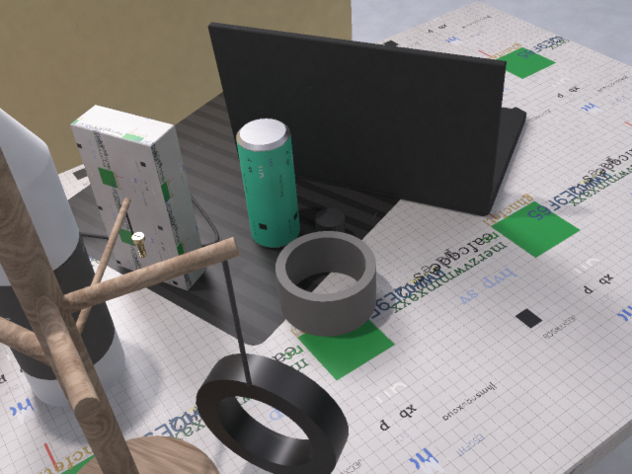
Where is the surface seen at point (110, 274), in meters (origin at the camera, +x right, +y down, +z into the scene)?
(-0.218, 0.039, 0.759)

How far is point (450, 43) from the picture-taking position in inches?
42.64

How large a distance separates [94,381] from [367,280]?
297 mm

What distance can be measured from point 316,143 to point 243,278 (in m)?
0.178

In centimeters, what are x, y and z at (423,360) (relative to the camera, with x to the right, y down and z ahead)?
(9.6, 11.1, 65.1)

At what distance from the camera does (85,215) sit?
0.834m

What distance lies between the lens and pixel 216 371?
19.70 inches

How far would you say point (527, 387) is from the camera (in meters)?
0.624

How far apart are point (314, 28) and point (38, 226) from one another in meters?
1.067

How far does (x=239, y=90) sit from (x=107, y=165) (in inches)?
7.73

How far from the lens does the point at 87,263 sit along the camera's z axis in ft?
1.910

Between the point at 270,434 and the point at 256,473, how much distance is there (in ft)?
0.158

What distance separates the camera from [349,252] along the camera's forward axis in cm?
71.2

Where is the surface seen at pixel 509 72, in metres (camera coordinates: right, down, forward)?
(0.267, -0.228, 1.011)

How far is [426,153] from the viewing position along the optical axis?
75.4 centimetres

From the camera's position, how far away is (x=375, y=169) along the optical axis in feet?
2.622

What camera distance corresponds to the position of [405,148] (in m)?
0.760

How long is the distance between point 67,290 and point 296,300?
0.665 ft
